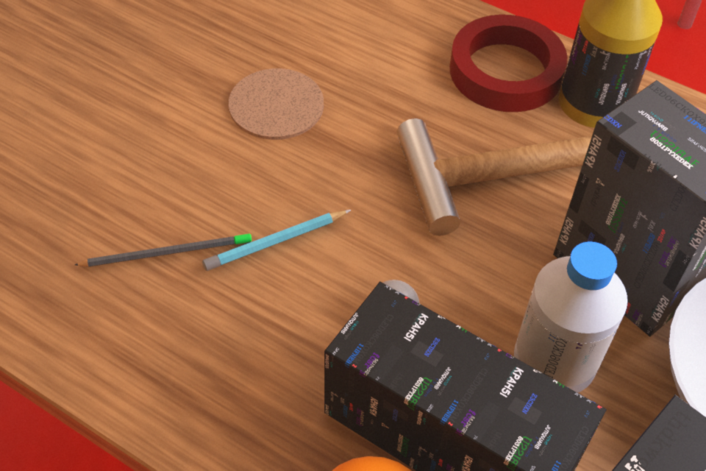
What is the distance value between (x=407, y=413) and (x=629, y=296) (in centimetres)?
22.4

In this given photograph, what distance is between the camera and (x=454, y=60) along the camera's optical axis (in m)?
0.890

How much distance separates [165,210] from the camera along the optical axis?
0.807 metres

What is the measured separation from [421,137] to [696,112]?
0.242 metres

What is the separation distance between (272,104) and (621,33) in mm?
312

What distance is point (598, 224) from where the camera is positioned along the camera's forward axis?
719 mm

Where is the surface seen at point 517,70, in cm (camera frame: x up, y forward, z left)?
(15.8, 91.9, -15.8)

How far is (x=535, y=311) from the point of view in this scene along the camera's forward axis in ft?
2.170

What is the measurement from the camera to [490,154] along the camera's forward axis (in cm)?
81.9

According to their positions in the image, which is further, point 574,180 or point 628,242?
point 574,180

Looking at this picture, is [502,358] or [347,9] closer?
[502,358]

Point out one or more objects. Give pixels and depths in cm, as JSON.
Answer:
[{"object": "box", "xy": [448, 394], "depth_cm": 60.7}]

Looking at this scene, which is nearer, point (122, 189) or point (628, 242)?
point (628, 242)

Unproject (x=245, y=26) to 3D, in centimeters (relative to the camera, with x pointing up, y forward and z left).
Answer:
(20.7, 94.7, 10.7)

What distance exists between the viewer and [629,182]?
66.8 centimetres

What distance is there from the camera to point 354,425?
0.680 meters

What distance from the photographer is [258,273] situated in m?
0.771

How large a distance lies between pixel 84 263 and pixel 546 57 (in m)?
0.466
